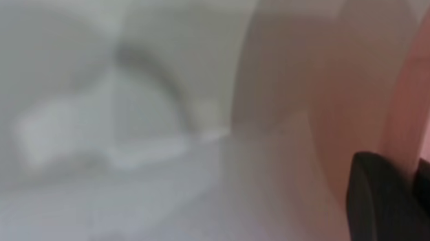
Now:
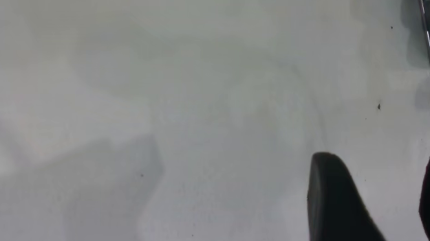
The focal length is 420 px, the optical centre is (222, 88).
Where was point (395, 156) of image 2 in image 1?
out of view
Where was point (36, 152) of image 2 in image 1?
[180, 77]
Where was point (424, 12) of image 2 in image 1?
out of view
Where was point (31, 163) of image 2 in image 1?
[175, 90]
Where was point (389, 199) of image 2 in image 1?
out of view
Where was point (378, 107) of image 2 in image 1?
out of view
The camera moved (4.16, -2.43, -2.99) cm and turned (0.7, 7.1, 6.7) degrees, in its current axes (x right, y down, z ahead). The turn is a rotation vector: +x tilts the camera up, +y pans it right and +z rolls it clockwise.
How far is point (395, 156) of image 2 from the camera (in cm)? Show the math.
In image 1: out of view, so can't triangulate
Depth by eye ≈ 35.7 cm
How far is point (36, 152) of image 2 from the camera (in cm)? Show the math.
In image 1: (180, 77)
Lens distortion: small
Without the rotation = (180, 77) rotated by (-0.7, -7.1, -6.7) degrees = (126, 90)
Shift in x = 126 − 36 = 90 px
Pixels from centre = 126 − 222 = -96 px
Depth = (focal length × move right − pixels from centre × move ahead) ÷ shift = (420 × 4.16 − (-96) × (-2.99)) ÷ 90 = (1747.2 − 287.04) ÷ 90 = 1460.16 ÷ 90 = 16.2 cm
